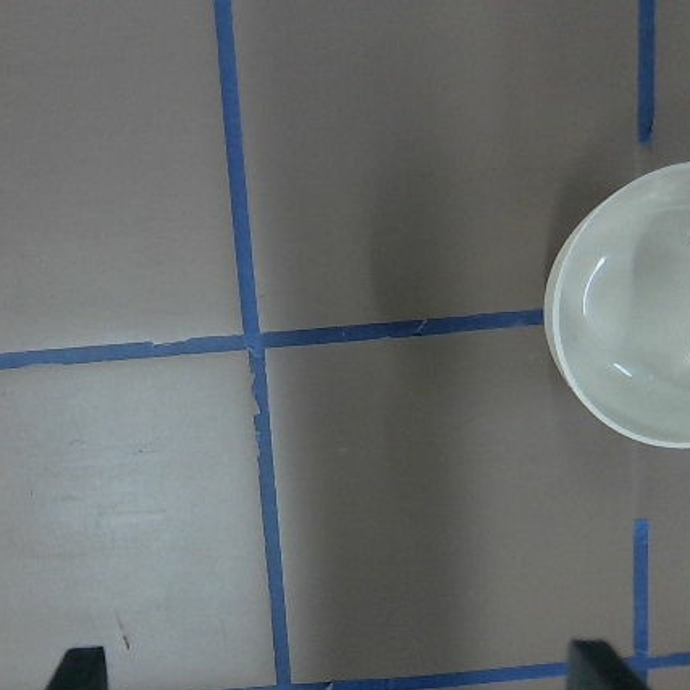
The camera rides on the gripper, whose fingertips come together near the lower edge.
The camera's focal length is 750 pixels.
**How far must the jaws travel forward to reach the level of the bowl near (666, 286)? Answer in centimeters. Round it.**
About 31 cm

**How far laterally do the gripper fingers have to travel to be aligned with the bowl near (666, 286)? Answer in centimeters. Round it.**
Right 22 cm

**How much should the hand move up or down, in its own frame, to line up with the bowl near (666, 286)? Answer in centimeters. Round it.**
Up 9 cm

